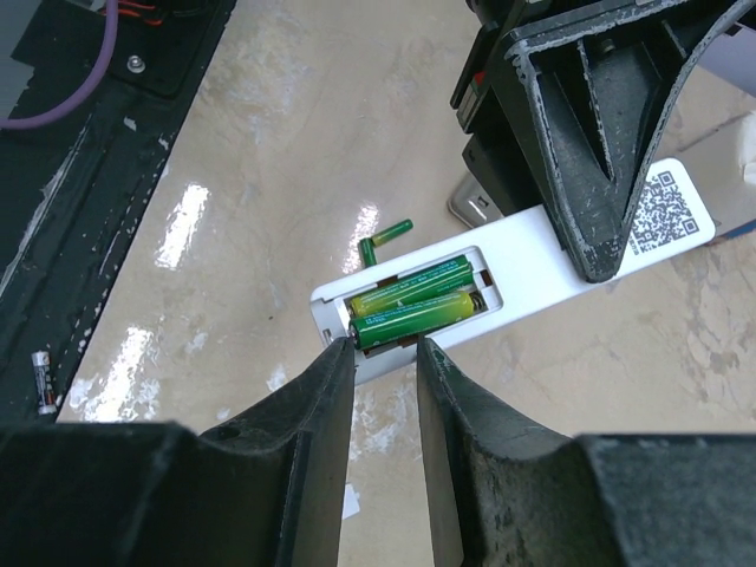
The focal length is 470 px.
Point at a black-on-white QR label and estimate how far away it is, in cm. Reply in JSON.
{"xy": [665, 221], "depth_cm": 16.6}
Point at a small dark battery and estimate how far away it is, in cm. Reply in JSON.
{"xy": [40, 359], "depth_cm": 31.6}
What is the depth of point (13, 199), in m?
0.334
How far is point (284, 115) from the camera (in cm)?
42.1
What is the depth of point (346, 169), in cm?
43.0
